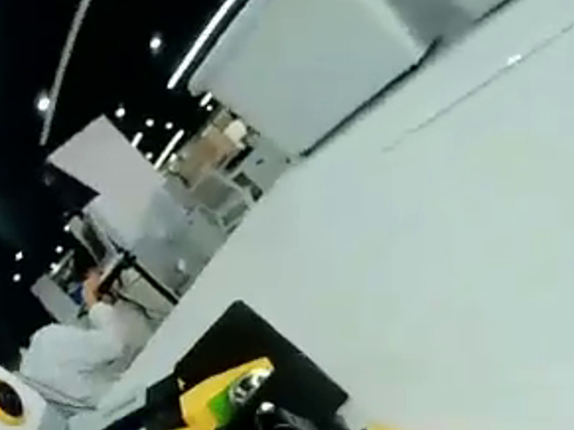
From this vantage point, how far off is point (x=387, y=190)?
about 314 millimetres

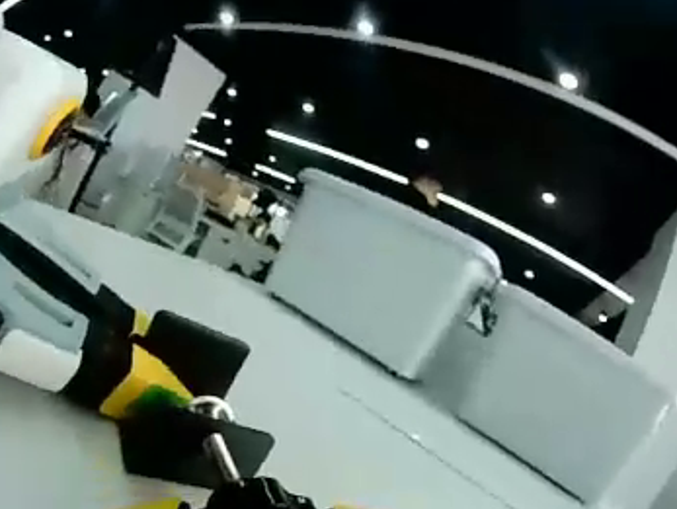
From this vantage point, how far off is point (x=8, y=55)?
about 87 millimetres

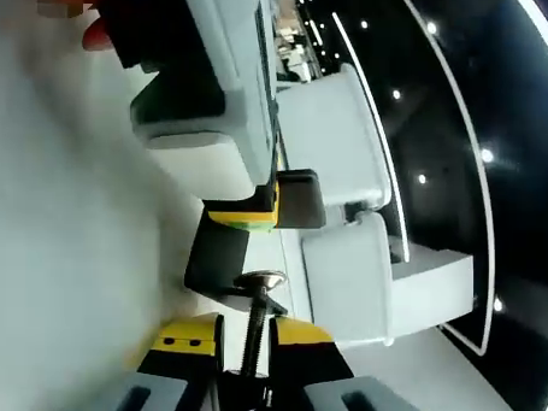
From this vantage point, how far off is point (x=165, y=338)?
about 79 millimetres

